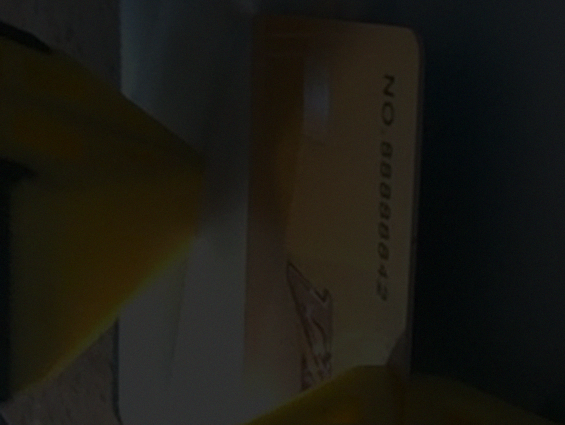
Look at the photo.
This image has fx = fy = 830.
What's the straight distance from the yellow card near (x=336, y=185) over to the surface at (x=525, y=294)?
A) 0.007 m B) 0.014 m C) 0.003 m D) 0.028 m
D
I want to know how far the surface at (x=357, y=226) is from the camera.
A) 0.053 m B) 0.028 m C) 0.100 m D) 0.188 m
C
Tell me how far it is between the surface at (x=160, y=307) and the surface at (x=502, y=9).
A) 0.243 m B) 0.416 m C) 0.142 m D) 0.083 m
D
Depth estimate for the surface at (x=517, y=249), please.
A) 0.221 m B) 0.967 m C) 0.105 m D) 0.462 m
C
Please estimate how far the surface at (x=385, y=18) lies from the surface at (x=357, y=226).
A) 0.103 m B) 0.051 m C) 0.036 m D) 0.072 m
C
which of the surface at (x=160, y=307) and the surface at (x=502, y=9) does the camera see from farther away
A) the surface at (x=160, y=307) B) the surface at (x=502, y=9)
A
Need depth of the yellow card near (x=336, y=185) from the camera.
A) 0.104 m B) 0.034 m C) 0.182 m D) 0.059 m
A
